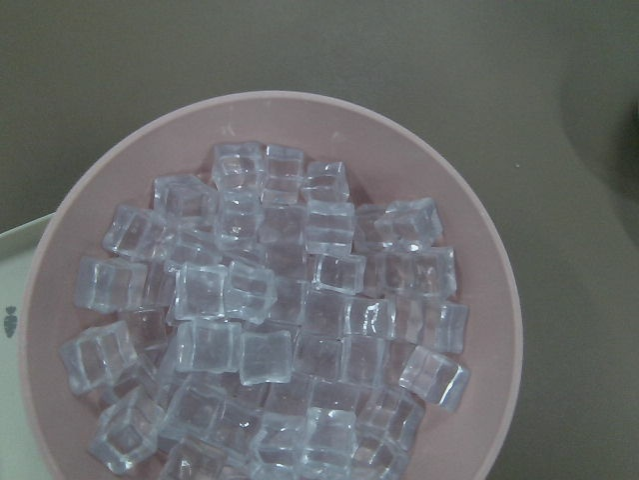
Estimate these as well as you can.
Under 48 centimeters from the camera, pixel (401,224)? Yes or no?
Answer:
Yes
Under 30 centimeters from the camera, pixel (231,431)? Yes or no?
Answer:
Yes
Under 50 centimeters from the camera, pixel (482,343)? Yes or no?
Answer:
Yes
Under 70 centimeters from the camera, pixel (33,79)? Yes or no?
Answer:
Yes
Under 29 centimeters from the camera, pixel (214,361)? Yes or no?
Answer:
Yes
